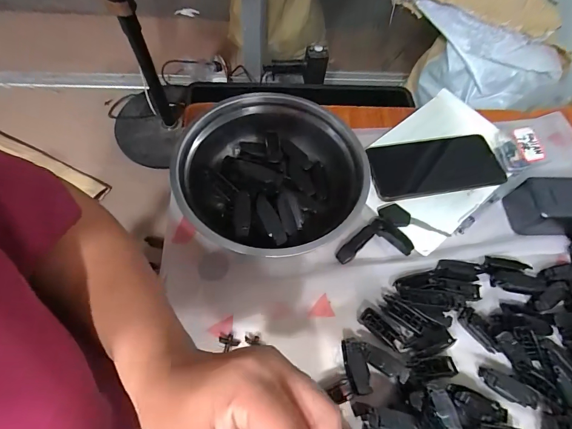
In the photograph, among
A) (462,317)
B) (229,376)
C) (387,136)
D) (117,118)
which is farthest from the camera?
(117,118)

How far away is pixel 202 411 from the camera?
0.157 meters

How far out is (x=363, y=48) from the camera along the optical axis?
1354 mm

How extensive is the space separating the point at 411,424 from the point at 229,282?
0.674 ft

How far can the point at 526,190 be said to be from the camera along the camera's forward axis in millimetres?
390

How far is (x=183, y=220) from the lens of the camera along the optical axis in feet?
1.219

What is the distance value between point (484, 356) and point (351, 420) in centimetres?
15.0

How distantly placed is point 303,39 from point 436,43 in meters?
0.454

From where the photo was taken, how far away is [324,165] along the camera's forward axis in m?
0.415

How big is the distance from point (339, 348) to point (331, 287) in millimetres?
60

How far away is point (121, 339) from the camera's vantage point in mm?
217

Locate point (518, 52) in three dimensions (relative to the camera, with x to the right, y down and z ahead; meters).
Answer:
(0.585, -0.408, 0.860)

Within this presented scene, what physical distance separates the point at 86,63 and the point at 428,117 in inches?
64.43

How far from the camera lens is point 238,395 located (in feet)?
0.507

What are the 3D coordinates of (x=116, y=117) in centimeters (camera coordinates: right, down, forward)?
(-57.8, -33.1, 116.1)

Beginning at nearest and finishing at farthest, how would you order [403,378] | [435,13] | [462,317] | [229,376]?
1. [229,376]
2. [403,378]
3. [462,317]
4. [435,13]

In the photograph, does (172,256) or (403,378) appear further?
(172,256)

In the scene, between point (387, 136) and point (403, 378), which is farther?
point (387, 136)

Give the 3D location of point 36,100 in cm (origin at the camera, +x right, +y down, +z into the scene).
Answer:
(-85.4, -39.1, 116.9)

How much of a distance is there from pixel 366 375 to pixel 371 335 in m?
0.040

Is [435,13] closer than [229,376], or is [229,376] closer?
[229,376]

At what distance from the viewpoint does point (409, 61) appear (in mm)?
1233

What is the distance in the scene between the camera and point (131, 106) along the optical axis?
114.0cm
